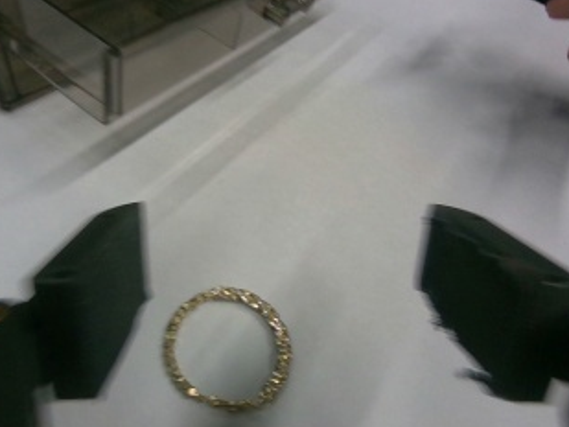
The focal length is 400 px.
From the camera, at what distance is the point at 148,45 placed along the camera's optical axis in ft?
0.435

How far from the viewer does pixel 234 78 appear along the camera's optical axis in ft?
0.775

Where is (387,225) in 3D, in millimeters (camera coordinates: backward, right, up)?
(-196, 49, -6)

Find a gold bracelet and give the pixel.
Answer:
(227, 293)

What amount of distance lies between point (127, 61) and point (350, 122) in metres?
0.142

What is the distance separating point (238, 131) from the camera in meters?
0.209

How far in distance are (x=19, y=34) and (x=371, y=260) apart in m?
0.169

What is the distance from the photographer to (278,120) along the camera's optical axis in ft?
0.729

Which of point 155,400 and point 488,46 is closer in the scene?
point 155,400

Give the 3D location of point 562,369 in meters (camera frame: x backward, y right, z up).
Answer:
(-0.072, 0.047, -0.027)

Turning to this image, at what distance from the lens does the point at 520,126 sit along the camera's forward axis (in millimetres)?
283

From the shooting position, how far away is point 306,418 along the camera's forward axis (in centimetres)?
13.3

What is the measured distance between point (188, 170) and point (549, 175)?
0.216 metres

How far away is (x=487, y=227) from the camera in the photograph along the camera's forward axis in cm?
8.8

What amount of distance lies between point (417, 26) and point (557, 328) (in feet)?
1.068

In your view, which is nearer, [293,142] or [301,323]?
[301,323]

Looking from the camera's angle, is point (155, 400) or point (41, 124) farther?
point (41, 124)

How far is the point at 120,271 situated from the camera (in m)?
0.077
